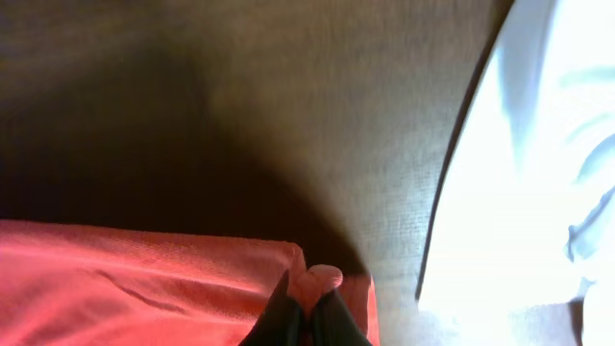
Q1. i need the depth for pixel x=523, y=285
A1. Around 187 millimetres.

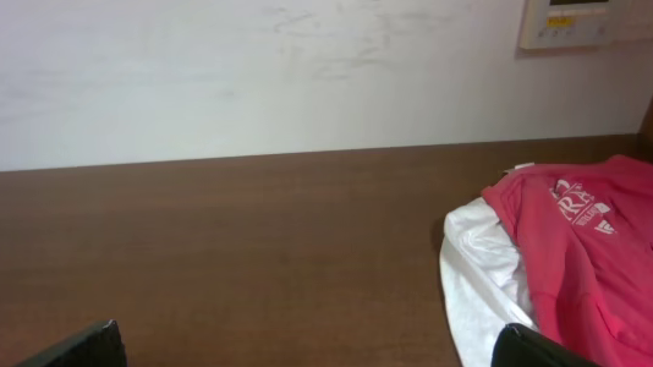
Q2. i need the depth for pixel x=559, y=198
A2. Around 445 millimetres.

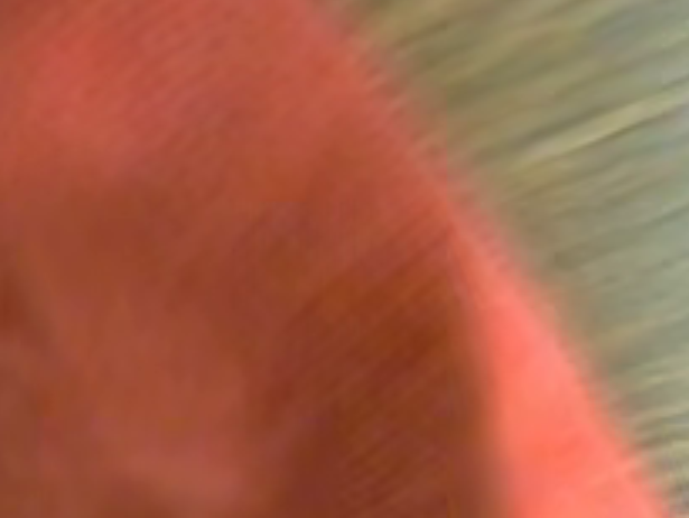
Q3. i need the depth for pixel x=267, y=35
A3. Around 77 millimetres.

